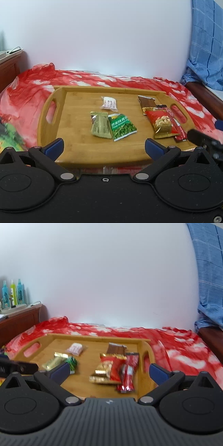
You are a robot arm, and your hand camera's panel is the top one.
Operator: Need the farther of the wooden tray at column 78, row 137 and the small white packet at column 109, row 102 from the camera.
Robot: small white packet
Operator: Kindly provide the distance between the brown bar at column 146, row 102 and the red cashew packet at column 161, row 122. I need it in centimeters.
Robot: 10.8
Operator: How far from the camera would you say the green pea packet at column 122, row 126 is, in centimeters?
Robot: 25.0
